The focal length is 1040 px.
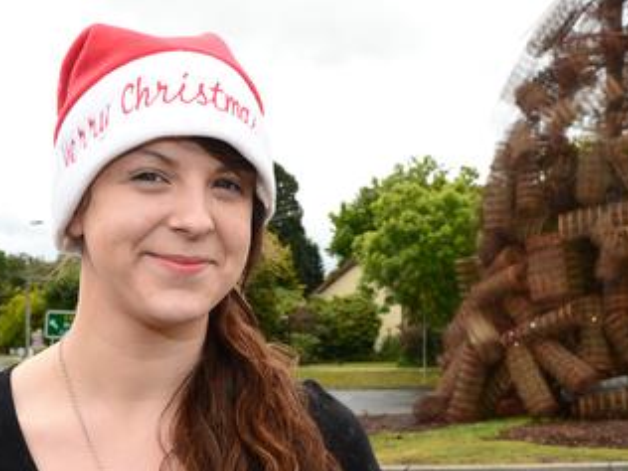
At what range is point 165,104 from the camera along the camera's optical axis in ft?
5.57

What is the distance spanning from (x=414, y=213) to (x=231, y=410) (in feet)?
107

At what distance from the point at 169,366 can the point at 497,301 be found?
44.2 feet

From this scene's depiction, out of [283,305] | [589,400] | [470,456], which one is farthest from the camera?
[283,305]

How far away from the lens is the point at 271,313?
55.9 feet

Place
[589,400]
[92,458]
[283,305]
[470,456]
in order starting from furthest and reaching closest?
[283,305], [589,400], [470,456], [92,458]

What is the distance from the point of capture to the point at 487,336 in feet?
48.3

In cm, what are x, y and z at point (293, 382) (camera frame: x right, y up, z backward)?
(-4, -27, -190)

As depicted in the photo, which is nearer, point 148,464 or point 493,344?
point 148,464

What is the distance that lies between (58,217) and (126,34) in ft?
1.11

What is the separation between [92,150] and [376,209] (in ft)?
118

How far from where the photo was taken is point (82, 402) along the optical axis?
177 cm

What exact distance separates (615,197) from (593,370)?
2.43 m

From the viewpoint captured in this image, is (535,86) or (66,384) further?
(535,86)

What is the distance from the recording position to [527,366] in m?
14.3

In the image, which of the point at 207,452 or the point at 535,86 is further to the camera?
the point at 535,86

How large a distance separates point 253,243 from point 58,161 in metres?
0.39

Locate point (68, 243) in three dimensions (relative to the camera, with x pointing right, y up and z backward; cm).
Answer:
(-43, -1, -184)

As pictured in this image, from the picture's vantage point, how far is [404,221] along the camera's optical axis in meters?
34.1

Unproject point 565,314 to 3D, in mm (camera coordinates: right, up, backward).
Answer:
(3388, -1072, -13961)

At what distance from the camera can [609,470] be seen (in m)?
9.99

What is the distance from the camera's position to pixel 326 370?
4058 centimetres

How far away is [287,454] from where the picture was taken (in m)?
1.73
